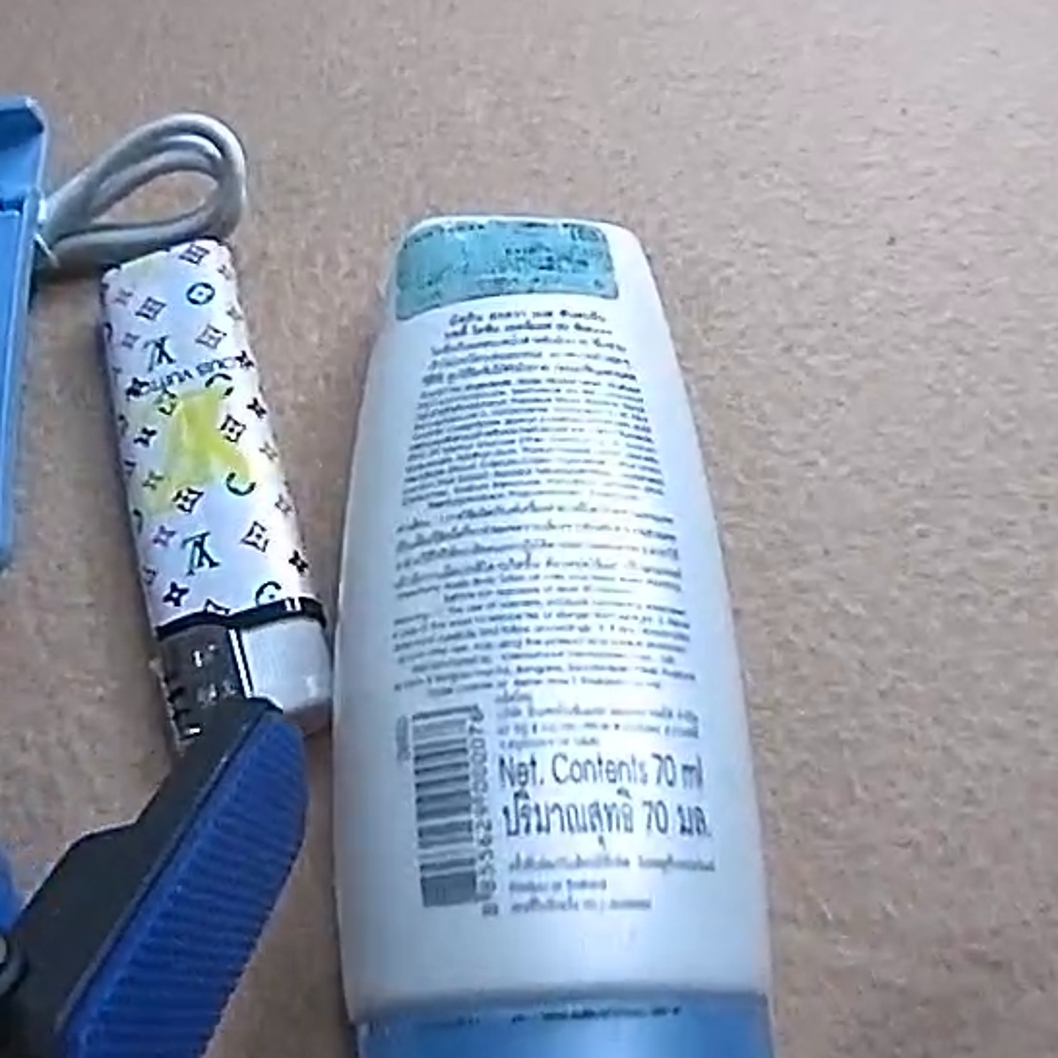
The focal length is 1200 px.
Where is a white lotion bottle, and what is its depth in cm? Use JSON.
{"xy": [541, 731], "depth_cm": 11.9}
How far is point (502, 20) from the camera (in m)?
0.227
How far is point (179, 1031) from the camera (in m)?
0.079
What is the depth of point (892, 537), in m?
0.167
